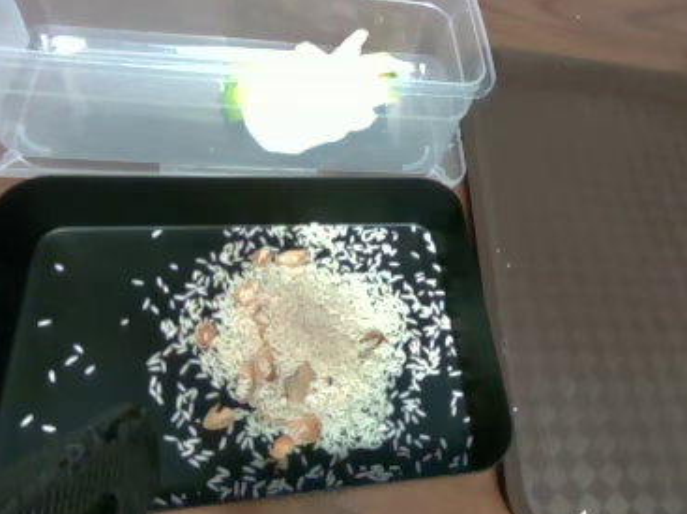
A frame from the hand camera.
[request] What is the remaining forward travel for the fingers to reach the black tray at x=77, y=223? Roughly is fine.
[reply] I'd say 26 cm.
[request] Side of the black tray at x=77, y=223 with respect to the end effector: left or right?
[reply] That's left.
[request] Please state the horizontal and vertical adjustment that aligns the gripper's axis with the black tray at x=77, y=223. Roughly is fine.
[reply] Go 21 cm left and 9 cm down.
